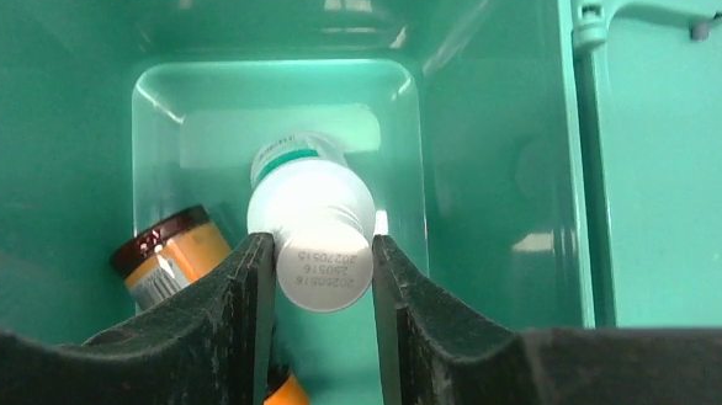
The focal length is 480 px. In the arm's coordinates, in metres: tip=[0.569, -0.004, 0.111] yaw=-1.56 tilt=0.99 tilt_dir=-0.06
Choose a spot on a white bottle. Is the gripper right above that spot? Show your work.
White bottle: at (311, 207)
Where the gripper would land: (322, 246)
Error right in the picture ≈ -0.004 m
Error up in the picture ≈ 0.011 m
Picture right, in the arm's axes = (cos(yaw), sin(yaw)) = (cos(-1.56), sin(-1.56)) = (0.011, -1.000)
Picture up, in the arm's axes = (-sin(yaw), cos(yaw)) = (1.000, 0.011)
Move = error right × picture right + error up × picture up = -0.004 × (0.011, -1.000) + 0.011 × (1.000, 0.011) = (0.011, 0.004) m
Target = tip + move = (0.569, -0.004) + (0.011, 0.004) = (0.580, 0.000) m
Length of the move = √(0.011² + 0.004²) = 0.012 m
Lined up (within 0.02 m)? 0.012 < 0.02, so yes
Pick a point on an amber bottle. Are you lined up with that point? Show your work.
Amber bottle: at (171, 251)
Where the gripper would land: (322, 246)
Error right in the picture ≈ -0.057 m
Error up in the picture ≈ -0.001 m
Picture right, in the arm's axes = (cos(yaw), sin(yaw)) = (cos(-1.56), sin(-1.56)) = (0.011, -1.000)
Picture up, in the arm's axes = (-sin(yaw), cos(yaw)) = (1.000, 0.011)
Move = error right × picture right + error up × picture up = -0.057 × (0.011, -1.000) + (-0.001) × (1.000, 0.011) = (-0.002, 0.057) m
Target = tip + move = (0.569, -0.004) + (-0.002, 0.057) = (0.567, 0.053) m
Length of the move = √((-0.002)² + 0.057²) = 0.057 m
Lined up (within 0.02 m)? 0.057 ≥ 0.02, so no
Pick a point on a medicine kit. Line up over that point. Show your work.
Medicine kit: at (56, 69)
Where the gripper would land: (322, 246)
Error right in the picture ≈ -0.088 m
Error up in the picture ≈ 0.060 m
Picture right, in the arm's axes = (cos(yaw), sin(yaw)) = (cos(-1.56), sin(-1.56)) = (0.011, -1.000)
Picture up, in the arm's axes = (-sin(yaw), cos(yaw)) = (1.000, 0.011)
Move = error right × picture right + error up × picture up = -0.088 × (0.011, -1.000) + 0.060 × (1.000, 0.011) = (0.059, 0.089) m
Target = tip + move = (0.569, -0.004) + (0.059, 0.089) = (0.628, 0.085) m
Length of the move = √(0.059² + 0.089²) = 0.107 m
Lined up before moving (within 0.02 m)? 0.107 ≥ 0.02, so no
